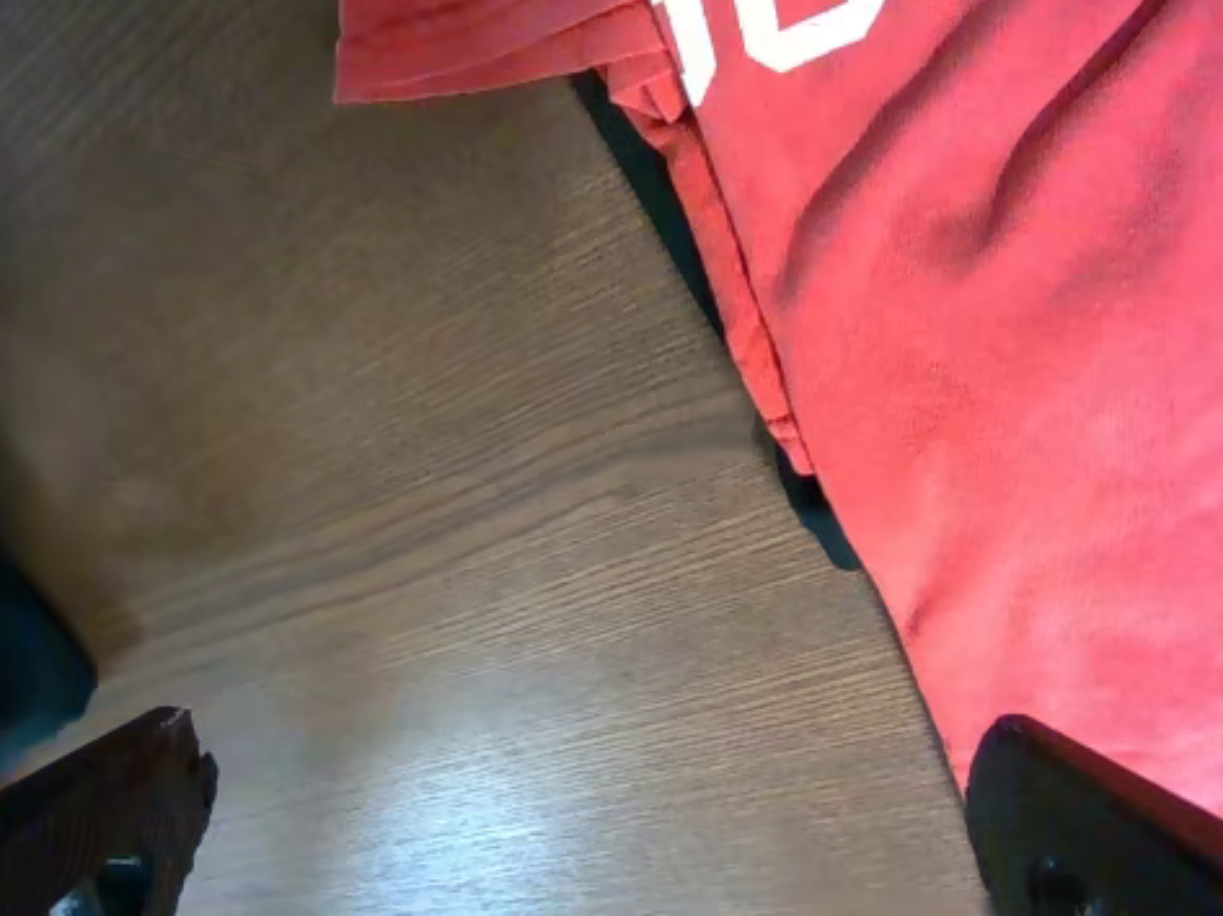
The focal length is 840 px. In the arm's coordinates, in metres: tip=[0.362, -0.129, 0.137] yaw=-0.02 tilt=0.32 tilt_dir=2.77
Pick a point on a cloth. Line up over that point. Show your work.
Cloth: pixel (1051, 195)
Spot straight below the gripper: (751, 415)
Gap right in the picture ≈ 0.058 m
Gap up in the picture ≈ 0.059 m
Picture right, in the arm's axes = (cos(yaw), sin(yaw)) = (cos(-0.02), sin(-0.02)) = (1.000, -0.020)
Picture up, in the arm's axes = (-sin(yaw), cos(yaw)) = (0.020, 1.000)
Move = gap right × picture right + gap up × picture up = 0.058 × (1.000, -0.020) + 0.059 × (0.020, 1.000) = (0.059, 0.058) m
Target = tip + move = (0.362, -0.129) + (0.059, 0.058) = (0.421, -0.071) m
Length of the move = √(0.059² + 0.058²) = 0.083 m
Lined up before moving (within 0.02 m)? 0.083 ≥ 0.02, so no
